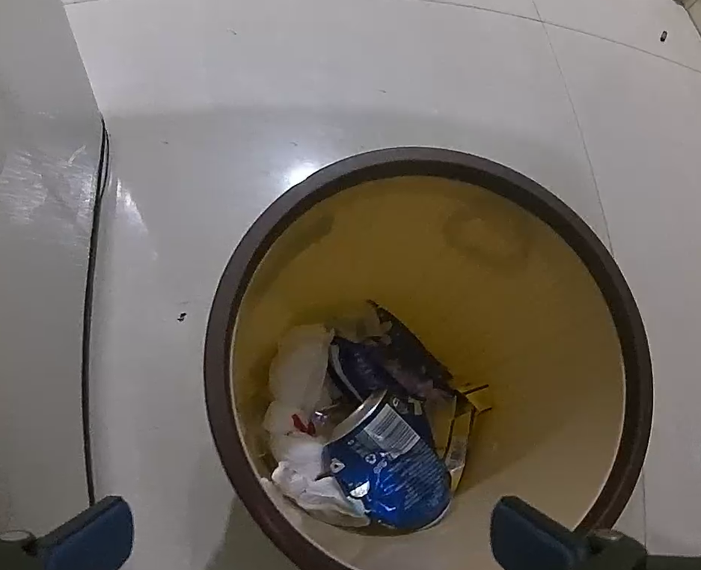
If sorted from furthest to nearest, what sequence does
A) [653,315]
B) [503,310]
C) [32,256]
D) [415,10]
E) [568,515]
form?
[415,10] > [653,315] > [503,310] > [32,256] > [568,515]

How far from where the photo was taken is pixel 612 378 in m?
0.32

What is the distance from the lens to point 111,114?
0.58 metres

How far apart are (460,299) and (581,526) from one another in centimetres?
21.3

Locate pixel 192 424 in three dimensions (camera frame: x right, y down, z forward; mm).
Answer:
(-143, 125, 482)

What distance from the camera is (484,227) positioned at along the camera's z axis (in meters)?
0.36

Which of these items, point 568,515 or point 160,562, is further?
point 160,562

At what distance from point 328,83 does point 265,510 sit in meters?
0.53

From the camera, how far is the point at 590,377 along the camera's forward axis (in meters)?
0.34

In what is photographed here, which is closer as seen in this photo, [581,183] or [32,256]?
[32,256]

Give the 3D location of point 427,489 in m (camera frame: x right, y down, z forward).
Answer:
(0.061, 0.156, 0.408)

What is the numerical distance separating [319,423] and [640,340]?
0.26 meters

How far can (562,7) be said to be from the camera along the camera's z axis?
78.8 centimetres

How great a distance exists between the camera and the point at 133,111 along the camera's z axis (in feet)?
1.92

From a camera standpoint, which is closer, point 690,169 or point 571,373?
point 571,373

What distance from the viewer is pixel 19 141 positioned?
30.7 centimetres

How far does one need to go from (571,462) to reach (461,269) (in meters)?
0.16

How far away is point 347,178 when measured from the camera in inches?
11.98

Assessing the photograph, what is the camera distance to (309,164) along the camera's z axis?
23.44 inches

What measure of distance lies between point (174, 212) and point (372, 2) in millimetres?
411

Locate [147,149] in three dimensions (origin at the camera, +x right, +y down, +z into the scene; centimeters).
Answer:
(-21.6, -15.3, 57.1)

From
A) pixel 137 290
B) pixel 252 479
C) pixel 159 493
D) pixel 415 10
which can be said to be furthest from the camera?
pixel 415 10

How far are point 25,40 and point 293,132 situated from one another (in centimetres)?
34.0
